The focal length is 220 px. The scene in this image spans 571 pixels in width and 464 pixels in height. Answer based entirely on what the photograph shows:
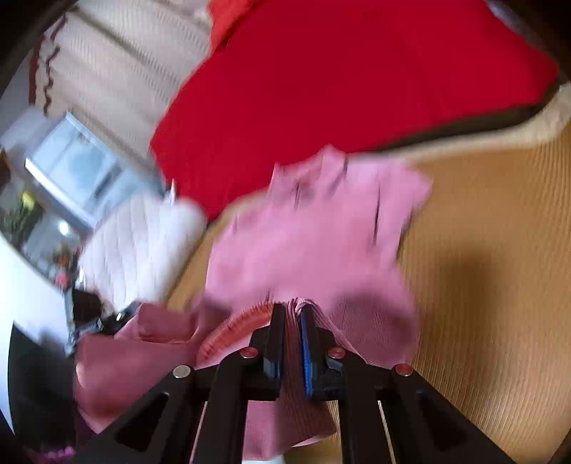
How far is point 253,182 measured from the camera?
1.947 ft

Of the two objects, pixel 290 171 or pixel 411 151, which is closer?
pixel 411 151

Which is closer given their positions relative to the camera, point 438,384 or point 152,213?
point 438,384

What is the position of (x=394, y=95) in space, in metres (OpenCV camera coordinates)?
(0.189, -0.272, 0.287)

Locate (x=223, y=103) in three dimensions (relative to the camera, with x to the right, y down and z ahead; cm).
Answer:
(-19.1, -42.0, 51.4)

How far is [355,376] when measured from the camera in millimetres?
66

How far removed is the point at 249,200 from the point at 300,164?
20.5 centimetres

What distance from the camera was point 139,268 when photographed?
27.01 inches

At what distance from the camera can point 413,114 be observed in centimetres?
28.9

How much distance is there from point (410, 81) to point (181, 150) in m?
0.792

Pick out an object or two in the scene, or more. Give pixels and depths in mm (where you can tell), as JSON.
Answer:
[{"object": "window", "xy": [75, 167]}, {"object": "white quilted pillow", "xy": [142, 246], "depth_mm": 739}]

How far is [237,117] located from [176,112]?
1.137 feet

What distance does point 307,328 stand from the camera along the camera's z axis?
100mm

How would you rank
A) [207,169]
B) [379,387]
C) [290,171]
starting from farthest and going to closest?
1. [207,169]
2. [290,171]
3. [379,387]

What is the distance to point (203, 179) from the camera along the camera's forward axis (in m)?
0.716

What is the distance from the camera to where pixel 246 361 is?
76mm

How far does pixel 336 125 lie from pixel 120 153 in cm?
140.6

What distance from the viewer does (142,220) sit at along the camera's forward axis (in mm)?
806
